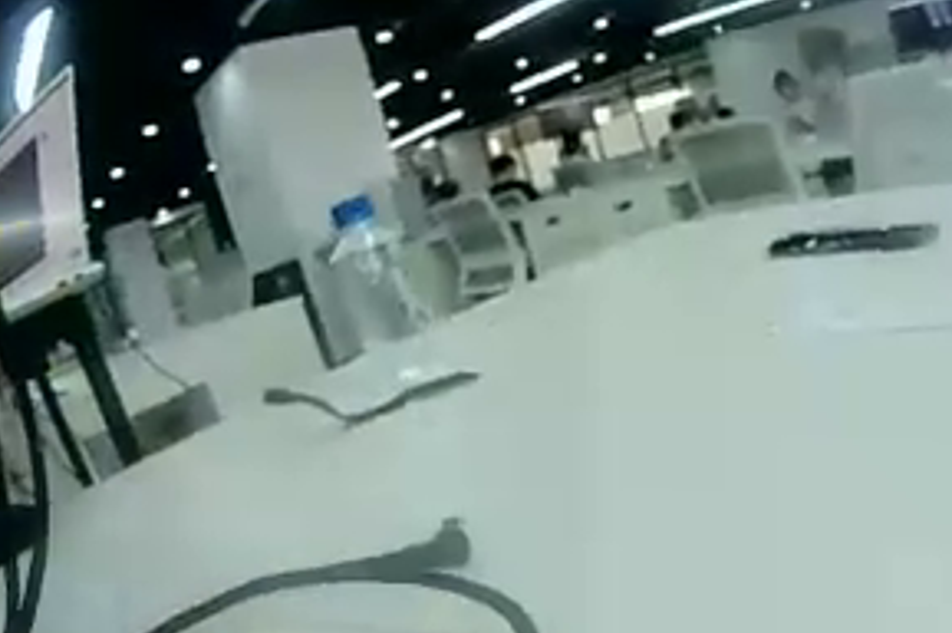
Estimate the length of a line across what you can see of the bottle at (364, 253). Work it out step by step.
Actual span ≈ 11.7 cm
Edge pixels: (346, 203), (398, 342)
Span in pixels = √((398 - 346)² + (342 - 203)²) = 148 px
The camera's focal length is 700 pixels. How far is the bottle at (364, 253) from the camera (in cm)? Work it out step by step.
Depth = focal length × actual span / span in pixels = 700 × 11.7 / 148 = 55.3 cm
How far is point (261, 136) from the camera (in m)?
4.41
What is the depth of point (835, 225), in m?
0.62
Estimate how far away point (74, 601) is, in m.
0.29
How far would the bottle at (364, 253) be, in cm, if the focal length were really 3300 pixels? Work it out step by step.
Depth = focal length × actual span / span in pixels = 3300 × 11.7 / 148 = 260.9 cm
